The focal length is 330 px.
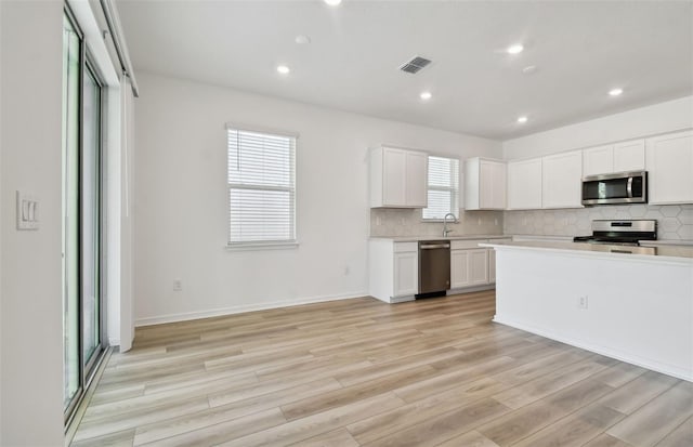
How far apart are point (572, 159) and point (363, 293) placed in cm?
393

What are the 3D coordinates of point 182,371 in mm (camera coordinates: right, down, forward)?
(-1260, 1139, 2496)

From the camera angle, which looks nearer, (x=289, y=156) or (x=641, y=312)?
(x=641, y=312)

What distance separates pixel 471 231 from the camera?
6.17m

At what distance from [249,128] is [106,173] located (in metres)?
1.75

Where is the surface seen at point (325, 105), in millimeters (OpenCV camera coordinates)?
(-299, -1674, 4609)

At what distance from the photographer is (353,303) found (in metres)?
4.56

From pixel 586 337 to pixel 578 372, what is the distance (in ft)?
2.08

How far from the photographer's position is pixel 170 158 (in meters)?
3.74

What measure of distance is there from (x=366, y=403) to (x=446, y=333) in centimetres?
155

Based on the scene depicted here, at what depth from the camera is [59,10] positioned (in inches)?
50.6

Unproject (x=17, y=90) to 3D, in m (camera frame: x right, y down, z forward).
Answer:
(-1.03, -0.42, 1.02)

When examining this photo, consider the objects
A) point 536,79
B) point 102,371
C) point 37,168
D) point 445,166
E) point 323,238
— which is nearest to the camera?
point 37,168

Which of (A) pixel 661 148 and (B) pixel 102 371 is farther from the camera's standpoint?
(A) pixel 661 148

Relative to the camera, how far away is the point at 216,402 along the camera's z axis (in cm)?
208

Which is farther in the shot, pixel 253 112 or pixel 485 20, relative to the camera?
pixel 253 112

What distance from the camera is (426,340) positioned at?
3143 mm

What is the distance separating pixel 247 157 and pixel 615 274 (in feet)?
13.2

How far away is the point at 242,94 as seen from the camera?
13.5ft

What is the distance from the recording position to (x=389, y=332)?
337 cm

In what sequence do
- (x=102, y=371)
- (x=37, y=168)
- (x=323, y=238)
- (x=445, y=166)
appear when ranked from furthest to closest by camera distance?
1. (x=445, y=166)
2. (x=323, y=238)
3. (x=102, y=371)
4. (x=37, y=168)

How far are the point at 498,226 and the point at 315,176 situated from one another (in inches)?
160

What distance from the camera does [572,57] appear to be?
10.6 ft
